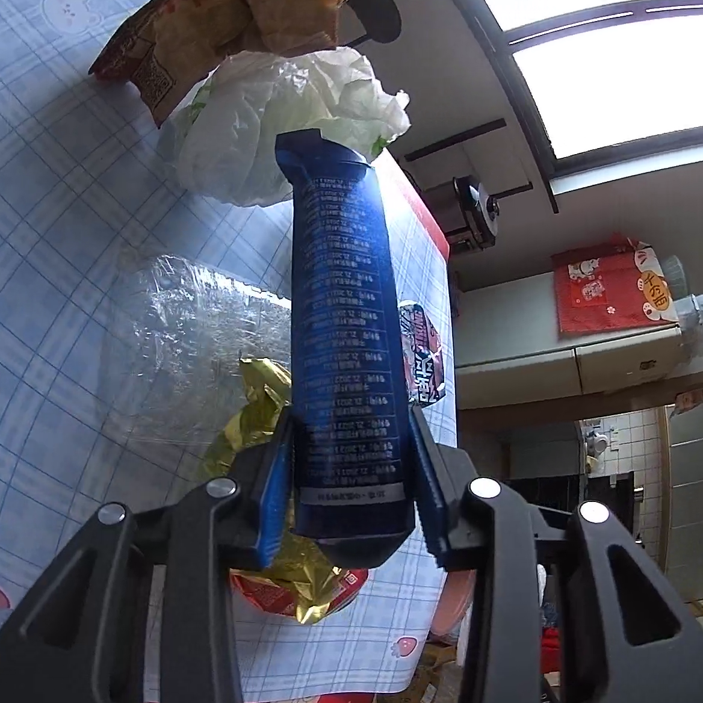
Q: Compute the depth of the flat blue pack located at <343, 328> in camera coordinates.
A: Depth: 11.4 centimetres.
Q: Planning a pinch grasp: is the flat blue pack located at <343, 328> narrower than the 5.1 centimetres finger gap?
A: yes
